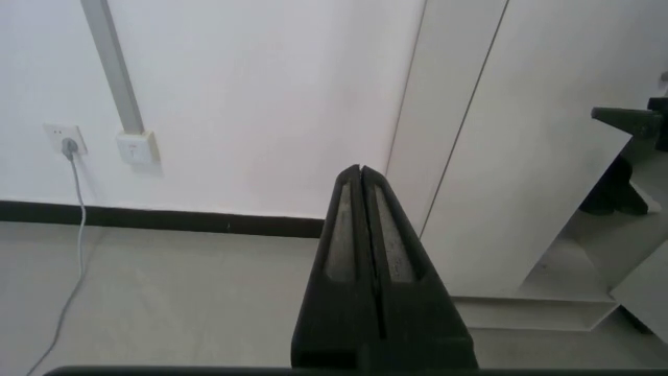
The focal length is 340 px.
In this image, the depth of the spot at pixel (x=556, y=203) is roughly 0.504 m.
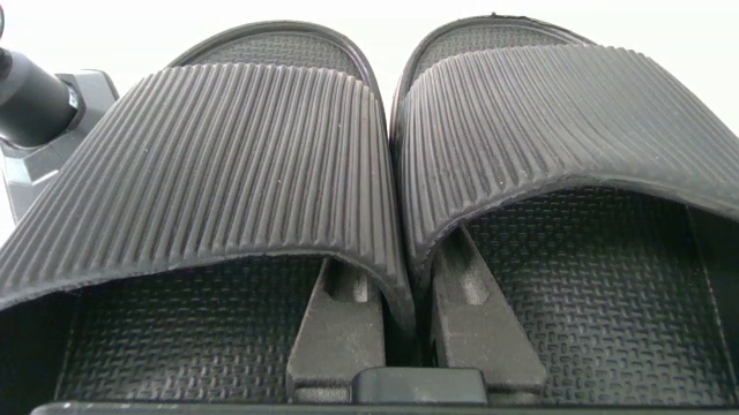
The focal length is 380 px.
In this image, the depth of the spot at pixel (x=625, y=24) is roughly 0.396 m.
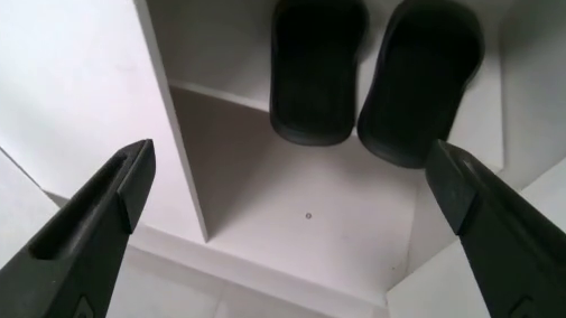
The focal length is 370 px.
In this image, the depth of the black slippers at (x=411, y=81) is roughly 0.312 m.
